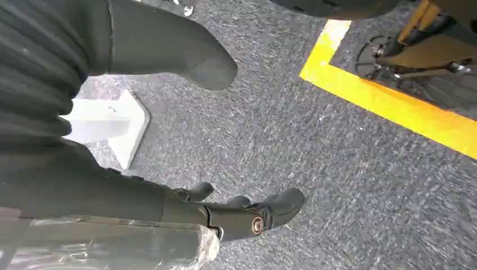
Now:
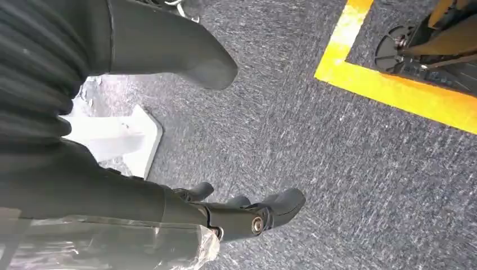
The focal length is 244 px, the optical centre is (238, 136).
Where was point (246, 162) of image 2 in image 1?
[229, 154]
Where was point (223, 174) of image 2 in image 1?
[206, 164]
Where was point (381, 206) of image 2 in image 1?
[350, 202]
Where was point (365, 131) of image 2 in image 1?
[341, 131]
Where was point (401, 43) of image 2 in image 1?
[378, 52]
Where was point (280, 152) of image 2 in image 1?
[262, 146]
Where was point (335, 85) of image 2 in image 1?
[318, 86]
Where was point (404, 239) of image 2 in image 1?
[367, 233]
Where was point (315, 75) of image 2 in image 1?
[300, 75]
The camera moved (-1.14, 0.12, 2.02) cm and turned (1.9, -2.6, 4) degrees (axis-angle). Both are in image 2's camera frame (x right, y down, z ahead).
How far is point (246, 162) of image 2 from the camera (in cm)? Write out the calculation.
In image 1: (229, 154)
Lens distortion: small
Without the rotation = (229, 154) rotated by (-1.9, 2.6, -4) degrees = (242, 162)
Shift in x = 242 − 246 = -4 px, too small to triangulate
Estimated depth ≈ 63.1 cm
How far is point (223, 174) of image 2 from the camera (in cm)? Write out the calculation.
In image 1: (206, 164)
Lens distortion: small
Without the rotation = (206, 164) rotated by (-1.9, 2.6, -4) degrees = (219, 174)
Shift in x = 219 − 223 = -4 px, too small to triangulate
Estimated depth ≈ 68.3 cm
